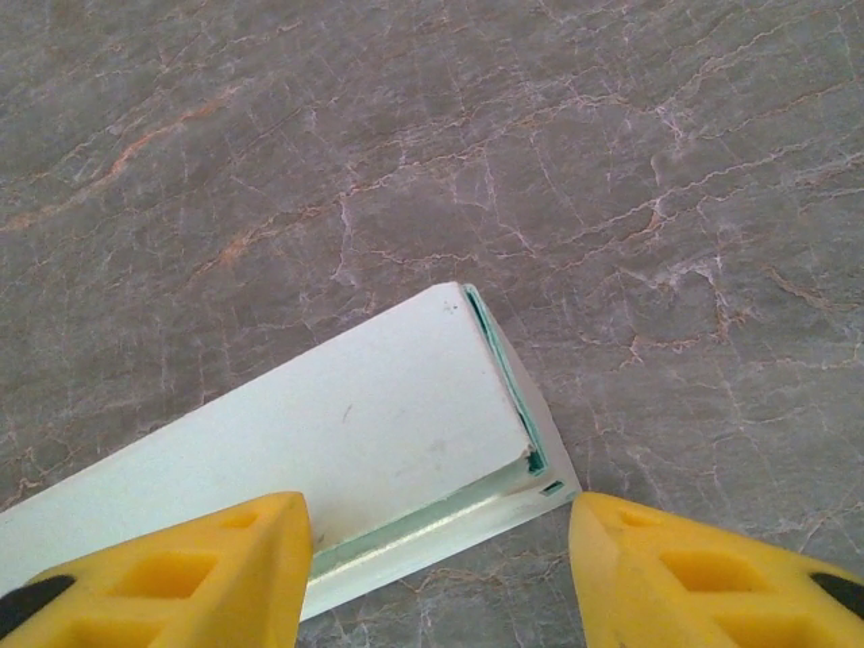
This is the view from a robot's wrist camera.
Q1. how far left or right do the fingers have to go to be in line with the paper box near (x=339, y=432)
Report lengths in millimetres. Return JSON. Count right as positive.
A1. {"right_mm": -20}

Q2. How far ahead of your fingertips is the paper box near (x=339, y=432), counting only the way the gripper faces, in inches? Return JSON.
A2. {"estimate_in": 0.6}

